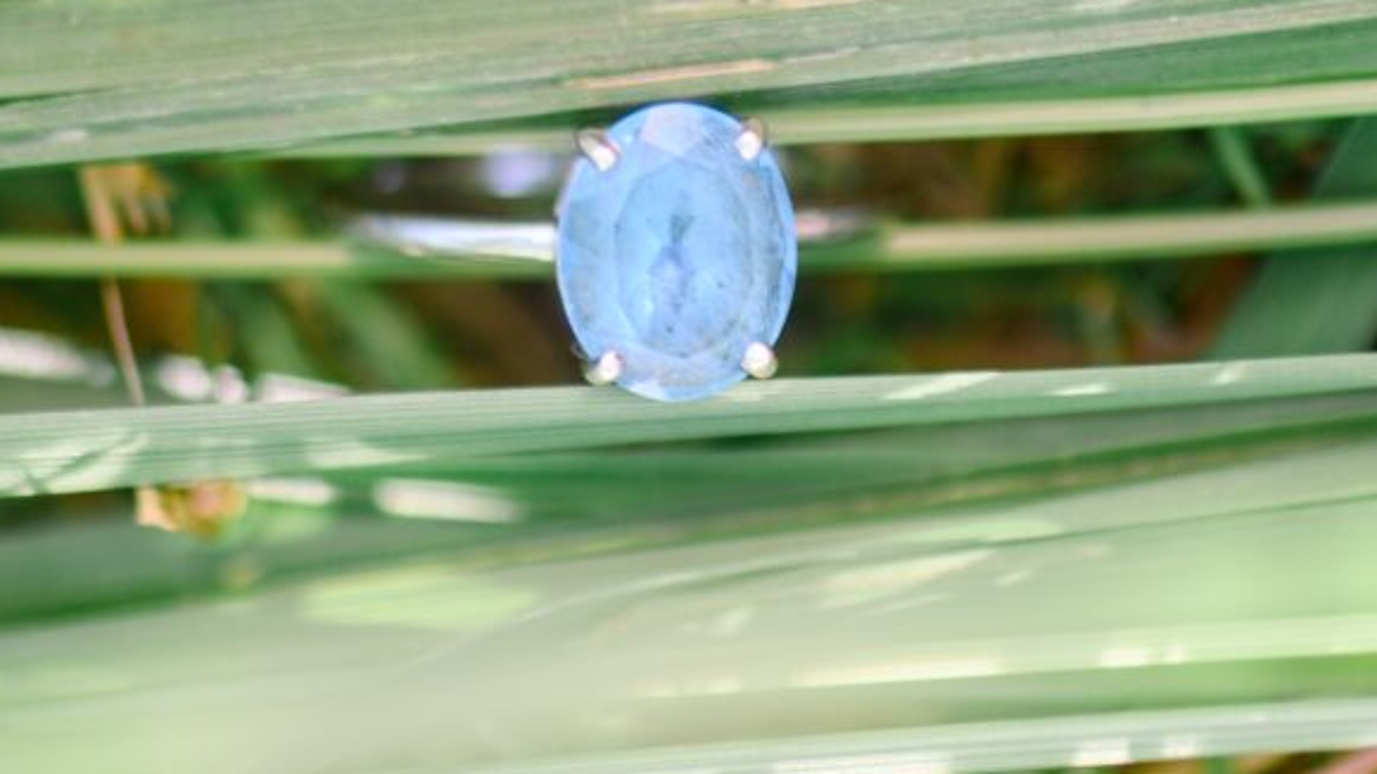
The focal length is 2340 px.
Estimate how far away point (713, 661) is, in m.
0.09
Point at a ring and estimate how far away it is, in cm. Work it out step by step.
Pixel: (656, 248)
Edges: (350, 229), (870, 229)
Apparent size = 870 − 350 = 520 px
True size ≈ 1.9 cm
Depth = focal length × true size ÷ apparent size = 2340 × 1.9 ÷ 520 = 8.6 cm
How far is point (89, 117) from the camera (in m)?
0.09
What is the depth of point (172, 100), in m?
0.09
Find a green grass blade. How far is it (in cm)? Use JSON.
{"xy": [402, 433], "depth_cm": 8.2}
